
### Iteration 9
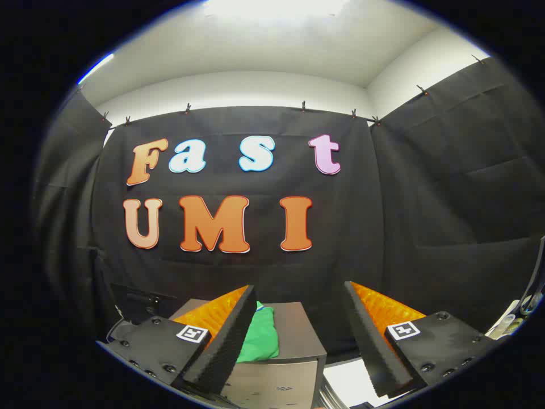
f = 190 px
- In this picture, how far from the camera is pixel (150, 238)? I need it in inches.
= 34.9
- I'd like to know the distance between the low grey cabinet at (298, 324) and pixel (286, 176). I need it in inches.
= 32.8
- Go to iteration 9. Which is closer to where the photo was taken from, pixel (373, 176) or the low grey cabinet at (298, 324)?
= low grey cabinet at (298, 324)
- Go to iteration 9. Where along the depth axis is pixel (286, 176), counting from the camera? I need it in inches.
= 40.1

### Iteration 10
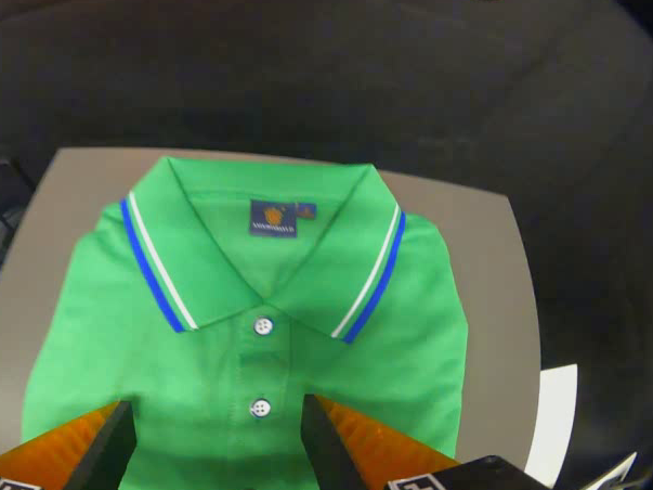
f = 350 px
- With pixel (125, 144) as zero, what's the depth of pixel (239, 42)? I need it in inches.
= -7.1

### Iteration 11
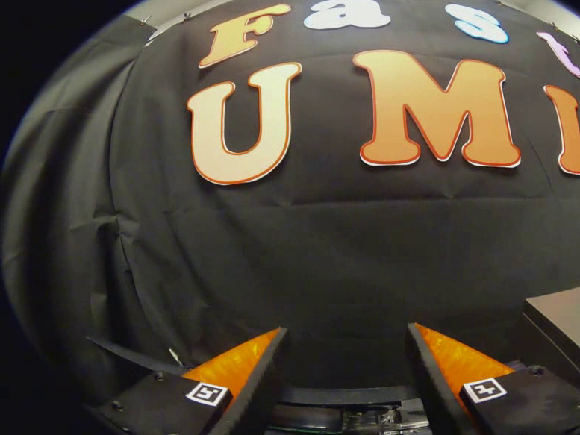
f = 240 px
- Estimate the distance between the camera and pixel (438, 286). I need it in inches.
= 17.0
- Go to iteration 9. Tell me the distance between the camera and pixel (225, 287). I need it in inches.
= 34.2
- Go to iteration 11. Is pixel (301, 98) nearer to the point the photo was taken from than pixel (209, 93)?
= yes
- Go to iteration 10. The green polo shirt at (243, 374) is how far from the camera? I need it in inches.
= 6.0
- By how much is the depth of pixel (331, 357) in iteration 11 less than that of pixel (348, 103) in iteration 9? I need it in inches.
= 50.5
